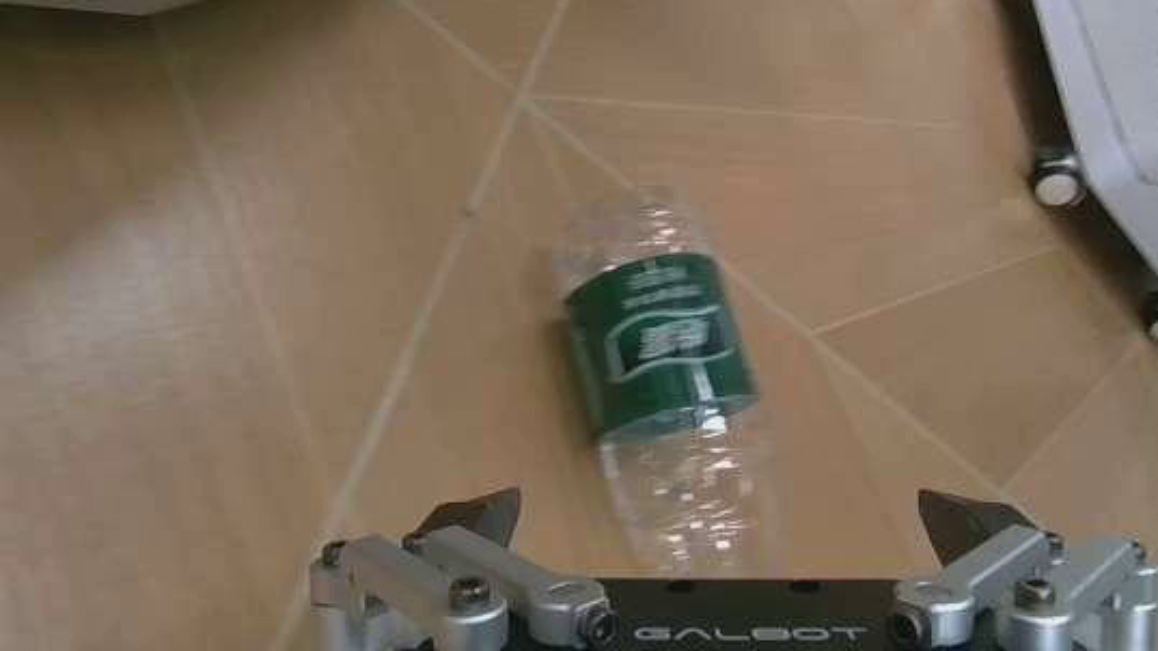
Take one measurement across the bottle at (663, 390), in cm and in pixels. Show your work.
Real span ≈ 6.1 cm
Edge pixels: (586, 410), (750, 369)
Apparent span = √((750 − 586)² + (410 − 369)²) = 169 px
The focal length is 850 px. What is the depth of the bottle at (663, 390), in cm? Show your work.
Depth = focal length × real span ÷ apparent span = 850 × 6.1 ÷ 169 = 30.7 cm
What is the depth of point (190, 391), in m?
0.228
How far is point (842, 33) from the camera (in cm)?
69.7
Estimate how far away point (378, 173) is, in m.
0.303
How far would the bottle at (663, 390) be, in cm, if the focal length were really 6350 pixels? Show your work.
Depth = focal length × real span ÷ apparent span = 6350 × 6.1 ÷ 169 = 229.2 cm
